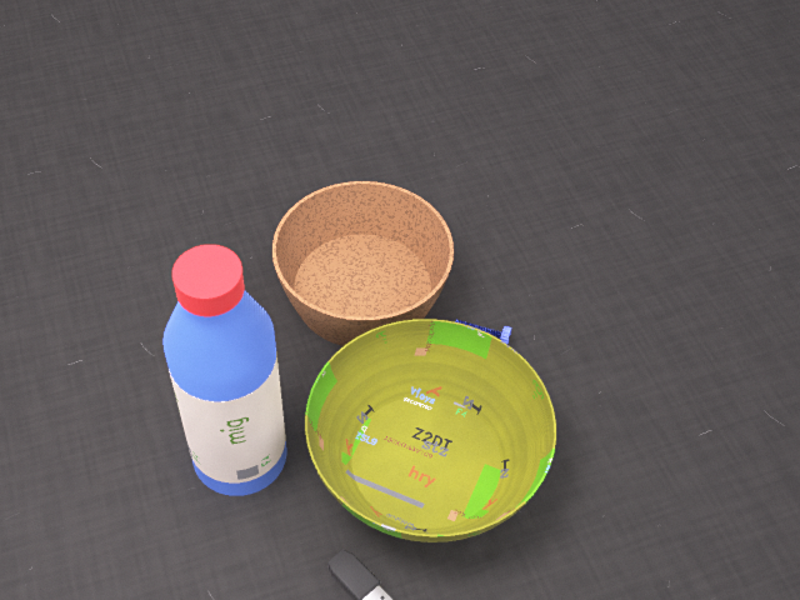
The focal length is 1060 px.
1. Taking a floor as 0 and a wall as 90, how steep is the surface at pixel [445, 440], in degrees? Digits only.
0
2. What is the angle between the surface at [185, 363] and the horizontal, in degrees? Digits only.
68
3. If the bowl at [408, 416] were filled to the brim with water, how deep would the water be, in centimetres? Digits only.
4.2
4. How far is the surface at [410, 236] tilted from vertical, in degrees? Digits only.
17
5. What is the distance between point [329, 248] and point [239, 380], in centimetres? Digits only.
19.9
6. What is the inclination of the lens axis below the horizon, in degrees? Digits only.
53
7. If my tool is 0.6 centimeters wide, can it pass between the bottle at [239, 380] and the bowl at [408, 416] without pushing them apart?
Yes.
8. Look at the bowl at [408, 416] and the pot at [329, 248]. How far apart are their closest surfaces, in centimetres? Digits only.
0.6
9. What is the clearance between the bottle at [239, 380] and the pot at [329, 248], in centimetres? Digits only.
5.2
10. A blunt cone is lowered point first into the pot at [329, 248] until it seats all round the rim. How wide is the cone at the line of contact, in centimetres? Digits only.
10.2
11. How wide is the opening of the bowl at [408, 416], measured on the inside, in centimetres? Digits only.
12.7
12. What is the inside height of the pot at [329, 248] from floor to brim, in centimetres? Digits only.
3.7
